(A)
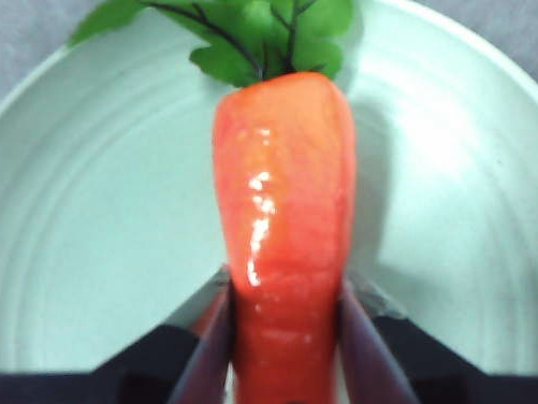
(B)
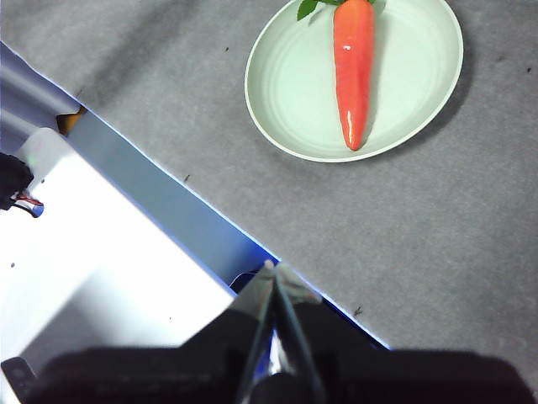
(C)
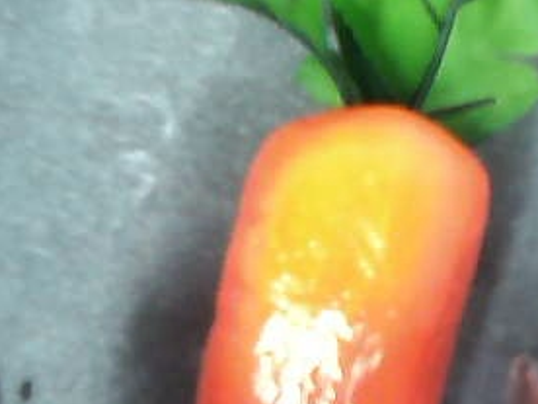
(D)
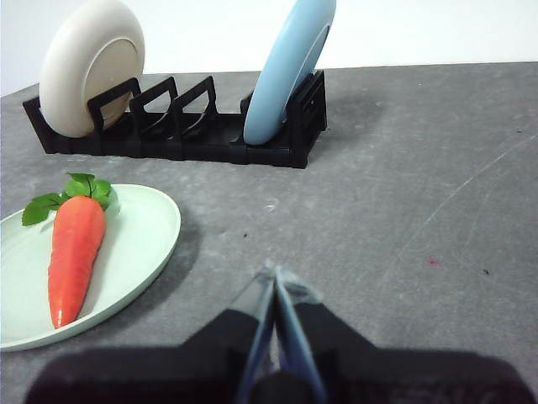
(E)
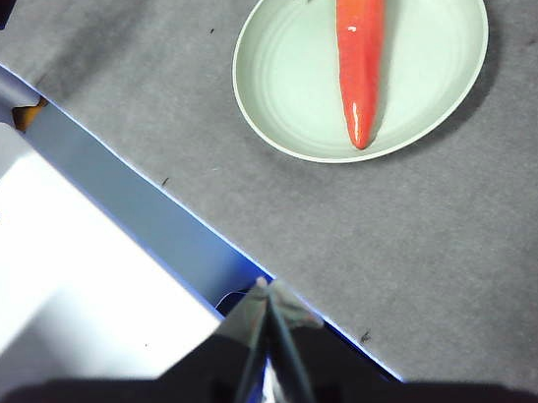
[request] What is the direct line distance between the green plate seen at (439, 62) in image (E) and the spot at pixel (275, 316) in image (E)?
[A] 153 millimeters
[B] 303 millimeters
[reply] [B] 303 millimeters
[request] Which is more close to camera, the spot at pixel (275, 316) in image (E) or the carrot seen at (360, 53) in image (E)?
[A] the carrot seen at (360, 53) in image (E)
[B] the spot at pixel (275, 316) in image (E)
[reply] [B] the spot at pixel (275, 316) in image (E)
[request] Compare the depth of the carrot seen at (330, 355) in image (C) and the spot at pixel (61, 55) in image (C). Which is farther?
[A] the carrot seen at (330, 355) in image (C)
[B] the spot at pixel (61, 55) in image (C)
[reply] [B] the spot at pixel (61, 55) in image (C)
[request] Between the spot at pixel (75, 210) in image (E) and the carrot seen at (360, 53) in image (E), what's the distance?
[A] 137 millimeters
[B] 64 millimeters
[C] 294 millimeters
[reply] [C] 294 millimeters
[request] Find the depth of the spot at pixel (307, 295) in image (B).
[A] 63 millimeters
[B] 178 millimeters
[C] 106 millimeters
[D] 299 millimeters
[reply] [C] 106 millimeters
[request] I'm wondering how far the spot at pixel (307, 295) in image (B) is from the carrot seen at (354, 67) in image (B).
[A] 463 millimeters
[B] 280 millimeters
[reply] [B] 280 millimeters
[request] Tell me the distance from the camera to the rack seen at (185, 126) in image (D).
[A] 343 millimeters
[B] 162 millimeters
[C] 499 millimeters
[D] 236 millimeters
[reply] [C] 499 millimeters
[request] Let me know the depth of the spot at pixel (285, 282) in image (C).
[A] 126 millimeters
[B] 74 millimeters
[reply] [A] 126 millimeters
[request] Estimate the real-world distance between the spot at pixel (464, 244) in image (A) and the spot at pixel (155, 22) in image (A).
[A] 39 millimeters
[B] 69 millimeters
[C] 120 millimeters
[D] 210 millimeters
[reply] [C] 120 millimeters
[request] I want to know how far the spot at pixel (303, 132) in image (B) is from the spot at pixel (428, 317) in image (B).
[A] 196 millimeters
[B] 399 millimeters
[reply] [A] 196 millimeters
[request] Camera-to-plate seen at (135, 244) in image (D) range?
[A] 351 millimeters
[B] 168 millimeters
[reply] [A] 351 millimeters
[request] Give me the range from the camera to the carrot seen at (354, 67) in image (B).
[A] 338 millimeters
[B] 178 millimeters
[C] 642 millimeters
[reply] [A] 338 millimeters
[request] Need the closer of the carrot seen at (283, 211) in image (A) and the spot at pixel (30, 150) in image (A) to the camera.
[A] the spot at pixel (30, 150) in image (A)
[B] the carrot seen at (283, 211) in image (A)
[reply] [B] the carrot seen at (283, 211) in image (A)
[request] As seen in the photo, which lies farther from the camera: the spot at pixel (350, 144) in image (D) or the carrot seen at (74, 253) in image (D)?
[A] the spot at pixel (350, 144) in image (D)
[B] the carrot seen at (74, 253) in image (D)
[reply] [A] the spot at pixel (350, 144) in image (D)
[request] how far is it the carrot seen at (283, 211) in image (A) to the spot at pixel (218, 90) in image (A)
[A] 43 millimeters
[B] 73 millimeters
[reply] [B] 73 millimeters
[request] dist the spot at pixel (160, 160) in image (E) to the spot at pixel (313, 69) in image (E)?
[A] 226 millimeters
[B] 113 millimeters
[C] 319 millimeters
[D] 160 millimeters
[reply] [D] 160 millimeters
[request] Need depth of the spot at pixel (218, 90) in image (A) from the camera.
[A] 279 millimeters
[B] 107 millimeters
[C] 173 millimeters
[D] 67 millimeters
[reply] [C] 173 millimeters
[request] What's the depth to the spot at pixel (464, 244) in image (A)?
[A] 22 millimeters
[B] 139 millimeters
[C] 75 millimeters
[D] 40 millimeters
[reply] [B] 139 millimeters
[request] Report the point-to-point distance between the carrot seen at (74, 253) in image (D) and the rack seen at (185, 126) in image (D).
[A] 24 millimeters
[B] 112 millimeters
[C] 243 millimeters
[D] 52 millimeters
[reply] [C] 243 millimeters
